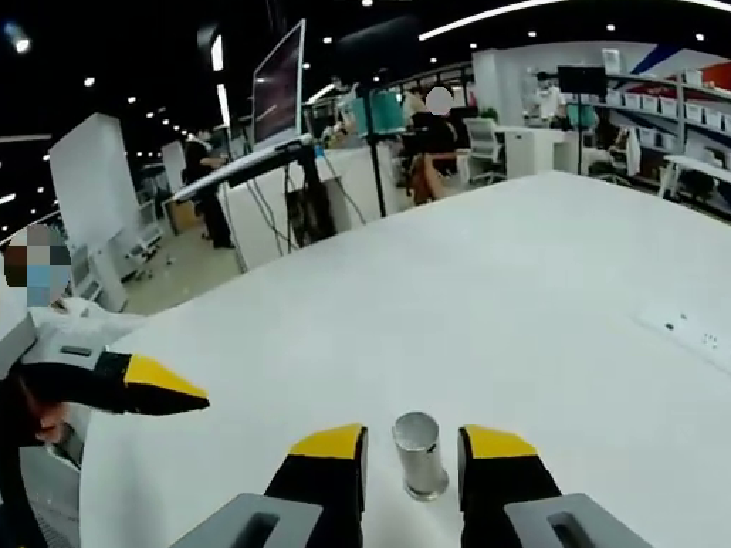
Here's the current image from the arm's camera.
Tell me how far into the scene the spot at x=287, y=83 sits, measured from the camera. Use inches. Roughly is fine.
Close to 19 inches.
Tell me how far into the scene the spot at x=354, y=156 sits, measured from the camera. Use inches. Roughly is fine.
Close to 75 inches.
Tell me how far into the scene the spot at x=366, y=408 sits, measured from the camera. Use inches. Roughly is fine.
Close to 8 inches.
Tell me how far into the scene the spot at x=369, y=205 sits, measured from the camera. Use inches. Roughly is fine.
Close to 81 inches.
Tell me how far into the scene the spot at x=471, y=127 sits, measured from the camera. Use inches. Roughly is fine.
Close to 129 inches.
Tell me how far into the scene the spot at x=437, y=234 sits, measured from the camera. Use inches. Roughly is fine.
Close to 18 inches.
